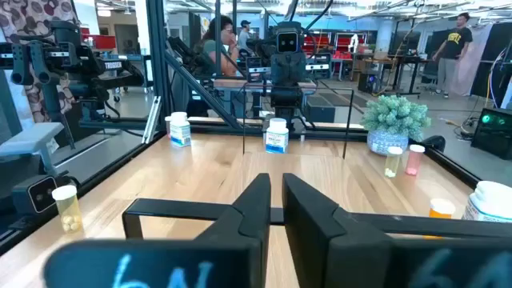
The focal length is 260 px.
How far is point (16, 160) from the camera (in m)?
0.934
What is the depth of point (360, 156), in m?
0.644
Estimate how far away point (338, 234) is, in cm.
6.1
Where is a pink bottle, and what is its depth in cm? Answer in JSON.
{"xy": [417, 149], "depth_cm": 53.2}
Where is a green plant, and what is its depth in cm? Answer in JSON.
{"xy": [395, 116], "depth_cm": 59.7}
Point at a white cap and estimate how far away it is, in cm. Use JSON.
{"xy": [65, 192], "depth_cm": 34.5}
